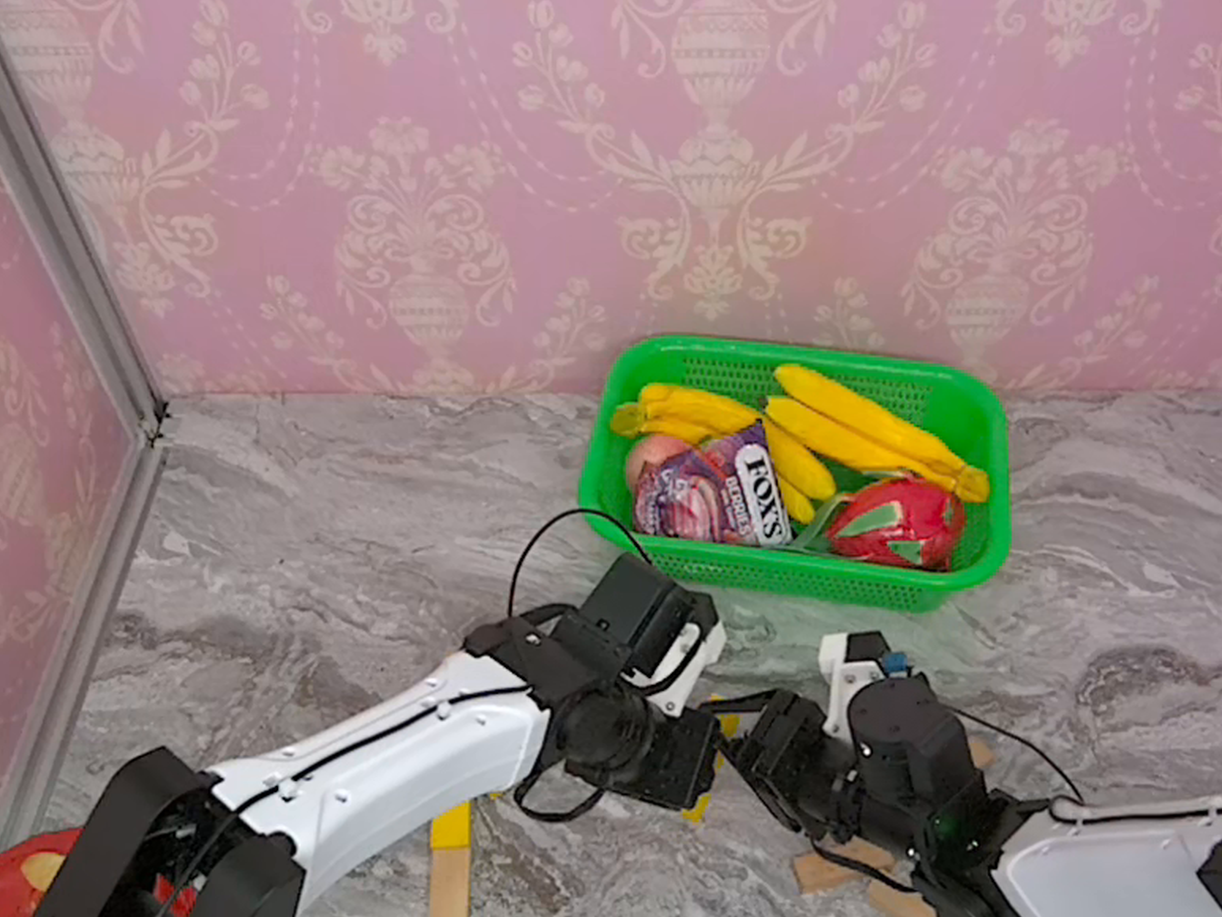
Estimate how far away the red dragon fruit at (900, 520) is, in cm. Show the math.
Endpoints: (835, 506), (965, 533)
Real size ≈ 11.5 cm
Size in pixels = √((965 - 835)² + (533 - 506)²) = 133 px
Focal length ≈ 1170 px
Distance = focal length × real size / size in pixels = 1170 × 11.5 / 133 = 101.2 cm
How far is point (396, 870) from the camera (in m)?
0.92
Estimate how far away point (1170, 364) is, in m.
1.24
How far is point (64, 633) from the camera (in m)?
1.12
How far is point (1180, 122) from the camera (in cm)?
101.0
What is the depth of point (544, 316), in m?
1.18
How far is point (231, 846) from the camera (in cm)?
48.8
